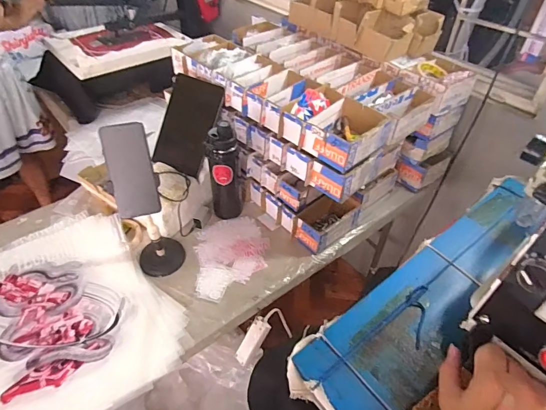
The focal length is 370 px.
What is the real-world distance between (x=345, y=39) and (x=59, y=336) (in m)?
1.065

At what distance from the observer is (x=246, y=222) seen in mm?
1025

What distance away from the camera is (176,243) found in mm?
956

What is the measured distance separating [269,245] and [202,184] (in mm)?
245

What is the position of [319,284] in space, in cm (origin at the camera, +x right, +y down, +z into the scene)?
(22.3, 37.7, 178.0)

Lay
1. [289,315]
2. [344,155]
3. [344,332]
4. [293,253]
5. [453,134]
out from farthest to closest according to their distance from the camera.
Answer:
[289,315] → [453,134] → [293,253] → [344,155] → [344,332]

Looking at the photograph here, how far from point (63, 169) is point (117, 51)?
53.4cm

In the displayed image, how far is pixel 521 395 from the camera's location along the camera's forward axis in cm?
32.4

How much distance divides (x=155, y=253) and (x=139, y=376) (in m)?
0.294

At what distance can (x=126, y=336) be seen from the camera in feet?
2.539

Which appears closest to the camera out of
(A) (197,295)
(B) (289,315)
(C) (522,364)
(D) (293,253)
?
(C) (522,364)

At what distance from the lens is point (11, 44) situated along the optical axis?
7.042 ft

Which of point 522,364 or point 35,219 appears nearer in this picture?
point 522,364

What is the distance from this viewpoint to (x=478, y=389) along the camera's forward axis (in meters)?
0.343

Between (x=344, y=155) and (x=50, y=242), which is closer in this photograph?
(x=344, y=155)

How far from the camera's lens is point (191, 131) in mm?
1095

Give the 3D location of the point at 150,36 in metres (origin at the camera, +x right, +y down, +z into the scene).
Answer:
(-0.569, -0.780, 1.732)

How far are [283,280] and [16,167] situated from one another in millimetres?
1405

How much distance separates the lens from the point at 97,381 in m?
0.705

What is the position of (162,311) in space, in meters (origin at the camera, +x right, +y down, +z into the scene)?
(-0.245, 0.235, 0.826)

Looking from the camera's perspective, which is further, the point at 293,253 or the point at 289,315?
the point at 289,315

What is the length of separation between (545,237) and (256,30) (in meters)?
1.126

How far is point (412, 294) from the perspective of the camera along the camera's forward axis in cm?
56.4
